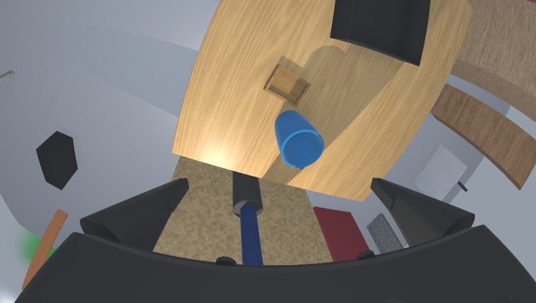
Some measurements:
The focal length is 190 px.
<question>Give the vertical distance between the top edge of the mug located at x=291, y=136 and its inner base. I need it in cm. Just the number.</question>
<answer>10.0</answer>
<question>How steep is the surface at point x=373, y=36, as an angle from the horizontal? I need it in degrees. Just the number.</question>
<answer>0</answer>
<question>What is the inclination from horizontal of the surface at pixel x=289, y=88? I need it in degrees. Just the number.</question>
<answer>0</answer>
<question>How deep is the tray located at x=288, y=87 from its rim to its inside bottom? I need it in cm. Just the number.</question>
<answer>0.9</answer>
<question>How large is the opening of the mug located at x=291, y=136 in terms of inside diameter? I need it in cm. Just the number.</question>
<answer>7.4</answer>
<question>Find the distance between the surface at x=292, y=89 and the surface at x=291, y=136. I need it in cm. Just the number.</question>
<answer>11.6</answer>
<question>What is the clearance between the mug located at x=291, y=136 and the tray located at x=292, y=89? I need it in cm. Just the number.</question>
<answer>1.0</answer>
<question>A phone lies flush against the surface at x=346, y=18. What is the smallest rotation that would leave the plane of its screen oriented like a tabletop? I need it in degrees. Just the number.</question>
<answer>89</answer>
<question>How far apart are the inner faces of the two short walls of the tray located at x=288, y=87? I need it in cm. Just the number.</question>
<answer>6.7</answer>
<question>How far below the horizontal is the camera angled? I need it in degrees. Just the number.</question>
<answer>56</answer>
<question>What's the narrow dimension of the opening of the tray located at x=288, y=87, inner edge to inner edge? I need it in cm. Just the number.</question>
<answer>4.7</answer>
